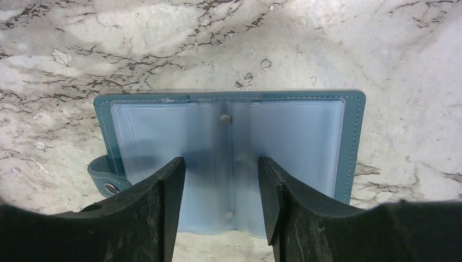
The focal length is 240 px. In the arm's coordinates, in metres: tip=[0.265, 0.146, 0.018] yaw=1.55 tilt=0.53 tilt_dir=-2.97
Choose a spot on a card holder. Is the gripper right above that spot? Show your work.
Card holder: at (226, 139)
Going straight down, the gripper lands at: (223, 158)
Offset right in the picture ≈ 0.003 m
Offset up in the picture ≈ 0.012 m
Picture right, in the arm's axes = (cos(yaw), sin(yaw)) = (cos(1.55), sin(1.55)) = (0.021, 1.000)
Picture up, in the arm's axes = (-sin(yaw), cos(yaw)) = (-1.000, 0.021)
Move = offset right × picture right + offset up × picture up = 0.003 × (0.021, 1.000) + 0.012 × (-1.000, 0.021) = (-0.012, 0.003) m
Target = tip + move = (0.265, 0.146) + (-0.012, 0.003) = (0.253, 0.149) m
Distance to move = √((-0.012)² + 0.003²) = 0.012 m
Lined up (within 0.02 m)? 0.012 < 0.02, so yes
